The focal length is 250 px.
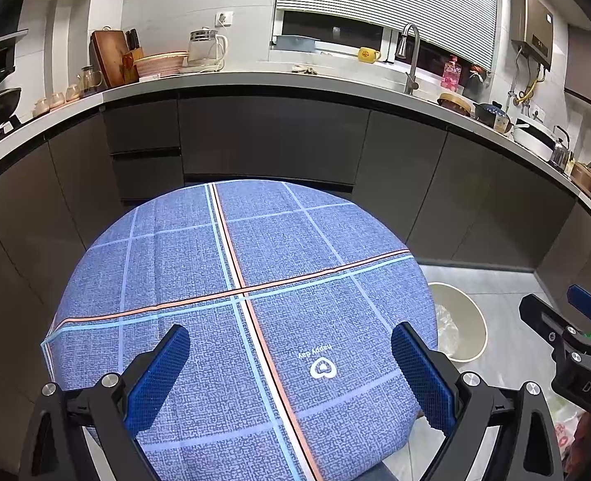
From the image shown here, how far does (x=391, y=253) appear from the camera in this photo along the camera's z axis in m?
0.395

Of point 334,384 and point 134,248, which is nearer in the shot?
point 334,384

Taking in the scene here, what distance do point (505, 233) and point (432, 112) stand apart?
2.953 ft

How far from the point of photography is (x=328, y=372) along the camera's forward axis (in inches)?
9.29

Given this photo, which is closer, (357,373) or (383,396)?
(383,396)

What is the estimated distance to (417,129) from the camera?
0.804 meters

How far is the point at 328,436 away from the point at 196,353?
0.158 metres

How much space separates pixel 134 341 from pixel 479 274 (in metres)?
1.661

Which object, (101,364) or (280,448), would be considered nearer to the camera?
(280,448)

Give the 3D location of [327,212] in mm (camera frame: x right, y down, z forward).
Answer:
(59, -53, 470)

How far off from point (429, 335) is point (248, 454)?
0.829ft

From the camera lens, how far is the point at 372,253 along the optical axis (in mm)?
392

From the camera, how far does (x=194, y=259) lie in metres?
0.345

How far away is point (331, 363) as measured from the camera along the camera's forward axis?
245 millimetres

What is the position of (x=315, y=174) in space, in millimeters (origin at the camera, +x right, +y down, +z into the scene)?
(74, -250, 939)

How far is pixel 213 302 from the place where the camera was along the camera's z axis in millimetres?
291

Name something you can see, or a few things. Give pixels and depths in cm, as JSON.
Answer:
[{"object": "beige trash bin", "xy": [470, 324], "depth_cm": 44.4}, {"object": "cluttered white counter", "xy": [258, 78], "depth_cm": 70.2}, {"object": "blue checked cloth", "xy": [233, 311], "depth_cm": 28.5}]

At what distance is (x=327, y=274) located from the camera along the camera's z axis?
349mm
